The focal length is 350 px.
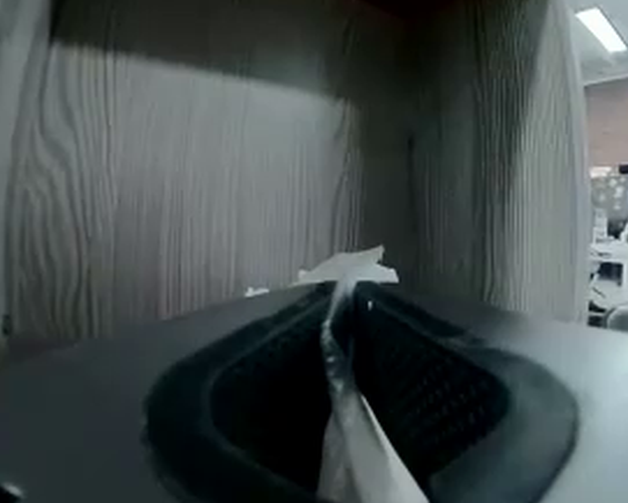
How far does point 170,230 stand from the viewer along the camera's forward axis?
176 millimetres

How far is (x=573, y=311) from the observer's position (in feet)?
0.571

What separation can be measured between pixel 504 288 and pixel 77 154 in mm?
245

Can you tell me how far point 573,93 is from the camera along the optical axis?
0.149 m

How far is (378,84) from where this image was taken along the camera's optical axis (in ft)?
0.743

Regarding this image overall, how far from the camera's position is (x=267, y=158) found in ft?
0.638

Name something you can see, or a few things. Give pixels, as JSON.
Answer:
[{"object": "wrap", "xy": [348, 427]}]

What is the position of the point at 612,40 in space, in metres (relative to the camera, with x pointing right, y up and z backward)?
(3.001, 1.818, -2.298)

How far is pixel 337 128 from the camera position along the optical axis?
0.707ft

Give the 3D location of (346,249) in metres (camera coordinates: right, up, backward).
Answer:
(0.021, 0.001, -0.236)

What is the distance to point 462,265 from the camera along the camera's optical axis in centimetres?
23.5

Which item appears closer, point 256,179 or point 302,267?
point 256,179

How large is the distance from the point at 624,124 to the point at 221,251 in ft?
17.150

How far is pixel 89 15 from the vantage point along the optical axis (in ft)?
0.415

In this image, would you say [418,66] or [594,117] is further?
[594,117]

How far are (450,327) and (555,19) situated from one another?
0.611 feet

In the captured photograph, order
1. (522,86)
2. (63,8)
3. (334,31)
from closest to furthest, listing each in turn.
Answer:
(63,8), (522,86), (334,31)

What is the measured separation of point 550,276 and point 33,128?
273 mm
